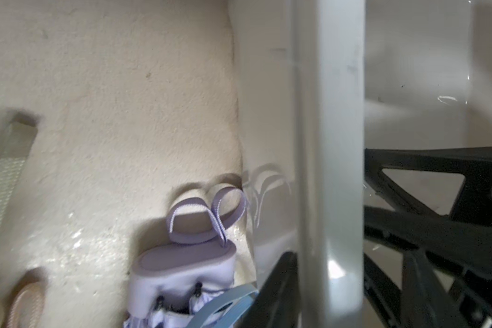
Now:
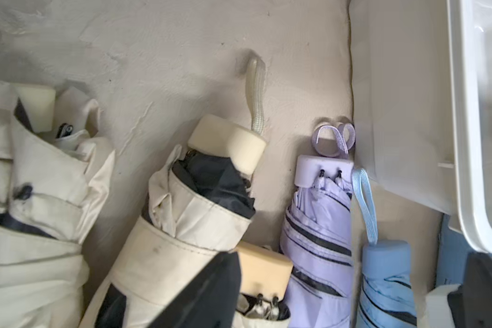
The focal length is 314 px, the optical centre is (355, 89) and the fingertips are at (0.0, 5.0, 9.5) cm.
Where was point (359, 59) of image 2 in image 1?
[244, 94]
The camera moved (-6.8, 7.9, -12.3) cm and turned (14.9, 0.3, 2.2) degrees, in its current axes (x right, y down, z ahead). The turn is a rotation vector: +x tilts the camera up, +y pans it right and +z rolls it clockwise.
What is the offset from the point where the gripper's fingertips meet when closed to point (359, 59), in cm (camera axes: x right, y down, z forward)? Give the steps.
Match in image 1: (244, 94)
Lens distortion: small
Corrected for the turn = (244, 94) rotated by (-14.9, -0.3, -2.2) degrees = (239, 183)
Parallax in y = 183 - 59 = 124 px
Pixels from centre = 183 - 89 = 94 px
Depth = (focal length · move down - pixels from centre · move ahead) / parallax = (314 · 7.9 - 94 · (-12.3)) / 124 = (2480.6 - (-1156.2)) / 124 = 3636.8 / 124 = 29.3 cm
Right of the camera = (x - centre x) · depth / focal length = (359 - 355) · 29.3 / 314 = 0.4 cm
Down from the camera = (y - centre y) · depth / focal length = (59 - 89) · 29.3 / 314 = -2.8 cm
From the fingertips = (right, down, depth) - fingertips = (0.4, -2.8, 29.3) - (0.0, 5.0, 9.5) = (0.4, -7.8, 19.8) cm
Between the fingers? no
